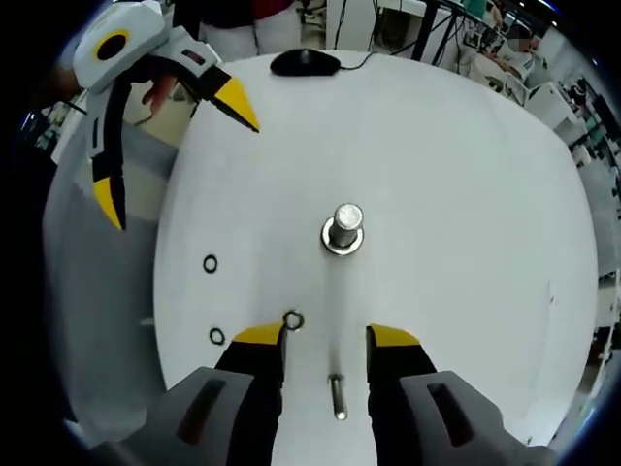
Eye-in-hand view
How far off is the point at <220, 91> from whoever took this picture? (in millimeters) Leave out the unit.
116
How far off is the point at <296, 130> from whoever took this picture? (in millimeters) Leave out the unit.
222
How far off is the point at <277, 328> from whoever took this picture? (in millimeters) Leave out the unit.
96
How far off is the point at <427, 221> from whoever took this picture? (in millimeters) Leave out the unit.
192
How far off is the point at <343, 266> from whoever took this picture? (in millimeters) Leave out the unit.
184
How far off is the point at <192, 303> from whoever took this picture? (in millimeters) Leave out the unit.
179
